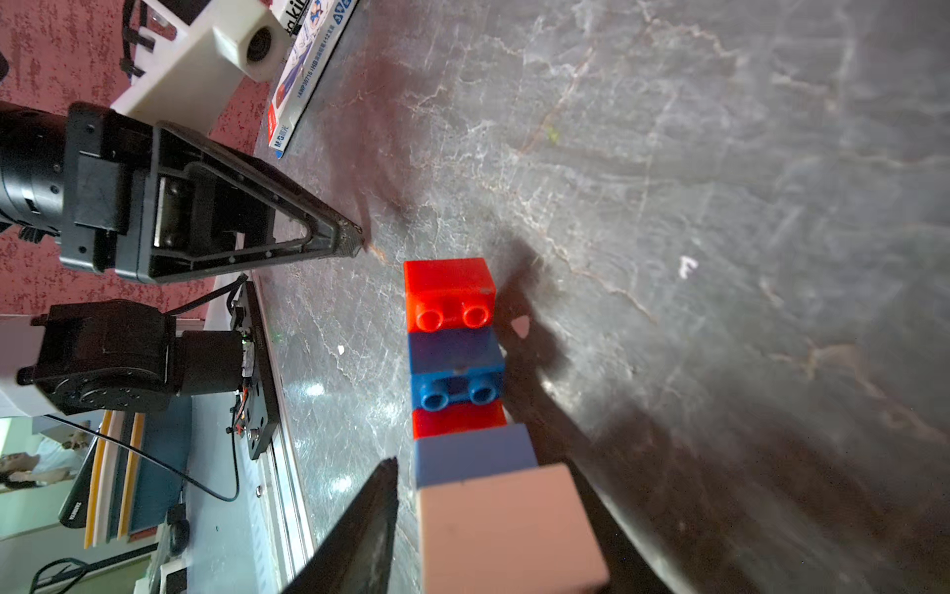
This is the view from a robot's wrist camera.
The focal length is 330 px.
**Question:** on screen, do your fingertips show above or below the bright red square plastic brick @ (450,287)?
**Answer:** The fingertips appear below the bright red square plastic brick @ (450,287) in the shot.

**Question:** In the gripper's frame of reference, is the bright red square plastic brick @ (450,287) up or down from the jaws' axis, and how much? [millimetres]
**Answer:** Go 38 mm up.

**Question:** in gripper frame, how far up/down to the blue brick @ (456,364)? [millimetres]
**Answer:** You'd move 21 mm up.

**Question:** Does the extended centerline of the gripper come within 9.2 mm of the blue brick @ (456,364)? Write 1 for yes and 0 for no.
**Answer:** 0

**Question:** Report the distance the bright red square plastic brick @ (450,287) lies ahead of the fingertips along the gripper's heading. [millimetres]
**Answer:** Still 41 mm.

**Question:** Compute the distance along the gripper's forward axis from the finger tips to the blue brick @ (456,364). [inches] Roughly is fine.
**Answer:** Something like 1 in.

